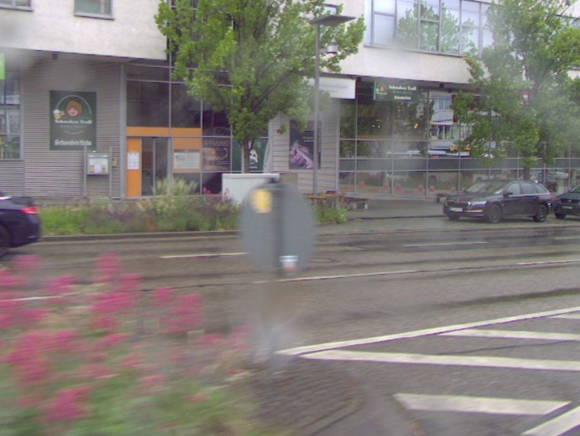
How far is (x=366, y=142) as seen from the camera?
39.7 meters

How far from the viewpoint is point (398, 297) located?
807cm

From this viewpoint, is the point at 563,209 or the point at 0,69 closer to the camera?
the point at 0,69

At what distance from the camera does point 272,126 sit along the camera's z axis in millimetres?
30898

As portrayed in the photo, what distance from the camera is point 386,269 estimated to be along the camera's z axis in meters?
10.5

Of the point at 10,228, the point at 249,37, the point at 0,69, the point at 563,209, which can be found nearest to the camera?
the point at 10,228

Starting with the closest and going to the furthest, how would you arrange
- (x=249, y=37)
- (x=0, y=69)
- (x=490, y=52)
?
(x=0, y=69) → (x=249, y=37) → (x=490, y=52)

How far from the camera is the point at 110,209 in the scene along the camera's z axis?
14916 mm

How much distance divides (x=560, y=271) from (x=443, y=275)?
2.19 metres

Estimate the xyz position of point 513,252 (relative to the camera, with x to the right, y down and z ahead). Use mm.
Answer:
(4197, 613, 13550)

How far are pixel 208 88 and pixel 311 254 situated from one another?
2155 cm

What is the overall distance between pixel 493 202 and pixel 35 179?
55.4ft

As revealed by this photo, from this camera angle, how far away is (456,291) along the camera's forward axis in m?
8.76

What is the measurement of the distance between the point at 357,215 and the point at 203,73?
23.1ft

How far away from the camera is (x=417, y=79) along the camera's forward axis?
36.7 meters

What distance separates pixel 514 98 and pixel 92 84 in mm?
22580

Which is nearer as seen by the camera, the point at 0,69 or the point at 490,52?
the point at 0,69

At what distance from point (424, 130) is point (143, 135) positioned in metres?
16.1

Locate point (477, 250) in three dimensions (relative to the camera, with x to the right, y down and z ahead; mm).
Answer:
(3670, 594, 14013)

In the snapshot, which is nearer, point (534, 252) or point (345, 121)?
point (534, 252)

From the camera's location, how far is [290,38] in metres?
21.6

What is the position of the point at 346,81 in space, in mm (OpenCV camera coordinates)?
(2590, -6306, 31459)

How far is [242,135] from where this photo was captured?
2401cm
